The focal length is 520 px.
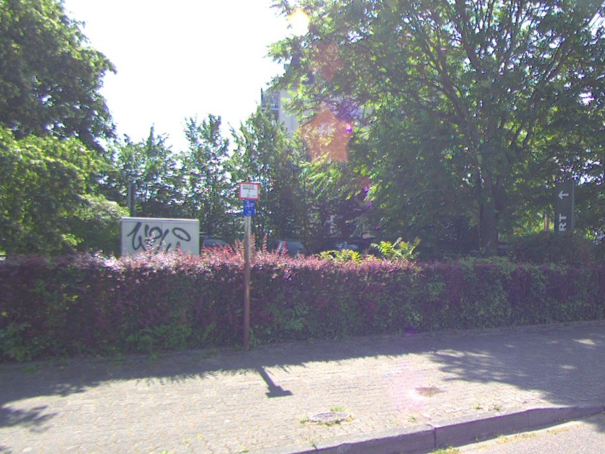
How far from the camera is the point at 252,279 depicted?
22.7 ft

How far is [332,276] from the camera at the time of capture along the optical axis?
7292 mm

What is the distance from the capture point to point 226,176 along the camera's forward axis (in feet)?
99.1

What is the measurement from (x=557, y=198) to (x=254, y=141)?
19759 mm

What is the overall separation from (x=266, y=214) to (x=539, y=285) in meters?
20.6

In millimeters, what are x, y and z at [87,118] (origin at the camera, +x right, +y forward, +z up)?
(-7827, 21095, 3835)

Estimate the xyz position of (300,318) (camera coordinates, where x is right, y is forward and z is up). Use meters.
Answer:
(-0.01, 7.14, -1.20)

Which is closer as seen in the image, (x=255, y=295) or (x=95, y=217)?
(x=255, y=295)

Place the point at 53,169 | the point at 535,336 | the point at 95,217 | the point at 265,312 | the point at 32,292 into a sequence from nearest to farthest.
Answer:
the point at 32,292
the point at 265,312
the point at 535,336
the point at 53,169
the point at 95,217

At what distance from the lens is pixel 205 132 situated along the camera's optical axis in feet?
99.1

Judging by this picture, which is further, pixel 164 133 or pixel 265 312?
pixel 164 133

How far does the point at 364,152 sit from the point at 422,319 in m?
7.76

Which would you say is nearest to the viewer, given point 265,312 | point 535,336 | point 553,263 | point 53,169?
point 265,312

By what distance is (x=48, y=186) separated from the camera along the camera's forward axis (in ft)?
30.8

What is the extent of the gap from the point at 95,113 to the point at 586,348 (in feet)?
62.9

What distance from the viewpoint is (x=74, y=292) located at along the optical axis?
244 inches

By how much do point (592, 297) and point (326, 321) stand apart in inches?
225

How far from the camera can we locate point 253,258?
23.0 ft

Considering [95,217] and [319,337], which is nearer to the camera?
[319,337]

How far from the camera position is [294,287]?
7211mm

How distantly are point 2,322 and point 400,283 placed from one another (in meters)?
4.89

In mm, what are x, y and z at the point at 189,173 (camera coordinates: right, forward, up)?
(-6132, 30733, 2833)

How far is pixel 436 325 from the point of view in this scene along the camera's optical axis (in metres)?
8.11
